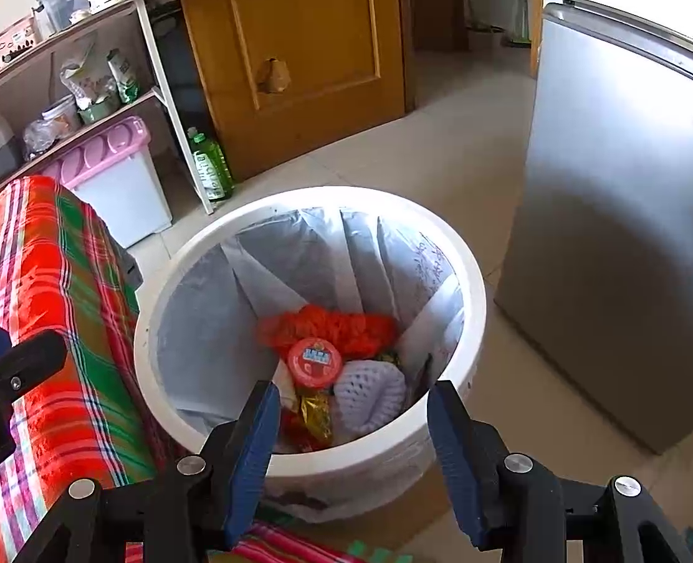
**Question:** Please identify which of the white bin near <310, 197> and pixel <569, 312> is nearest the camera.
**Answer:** the white bin near <310, 197>

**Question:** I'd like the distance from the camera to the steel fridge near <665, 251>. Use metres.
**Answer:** ~0.355 m

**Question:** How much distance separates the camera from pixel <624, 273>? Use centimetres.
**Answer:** ~43.2 cm

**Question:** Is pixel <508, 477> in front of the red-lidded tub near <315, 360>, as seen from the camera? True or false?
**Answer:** true

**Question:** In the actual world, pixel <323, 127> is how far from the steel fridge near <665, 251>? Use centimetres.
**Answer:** ~120.2 cm

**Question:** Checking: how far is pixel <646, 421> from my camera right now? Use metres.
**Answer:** ~0.476 m

